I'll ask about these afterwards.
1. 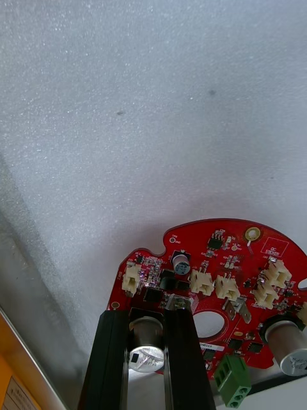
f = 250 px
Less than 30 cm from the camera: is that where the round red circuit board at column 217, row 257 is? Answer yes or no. yes
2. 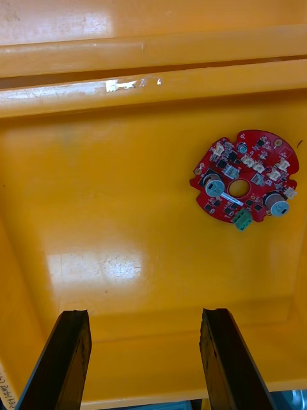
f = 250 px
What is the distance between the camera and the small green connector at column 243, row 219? Around 24.0 cm.
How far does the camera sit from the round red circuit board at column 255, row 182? About 22.3 cm from the camera.
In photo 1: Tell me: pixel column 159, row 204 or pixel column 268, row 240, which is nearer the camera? That's pixel column 268, row 240.
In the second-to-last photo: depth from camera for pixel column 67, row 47 9.7 cm.
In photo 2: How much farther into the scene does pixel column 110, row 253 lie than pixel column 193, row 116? Pixel column 110, row 253 sits 4.8 cm further back.
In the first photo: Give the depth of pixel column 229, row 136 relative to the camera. About 11.9 cm from the camera.
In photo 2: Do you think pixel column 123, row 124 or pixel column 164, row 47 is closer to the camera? Pixel column 164, row 47, it seems.
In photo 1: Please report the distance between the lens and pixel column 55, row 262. Maybe 12.9 cm.
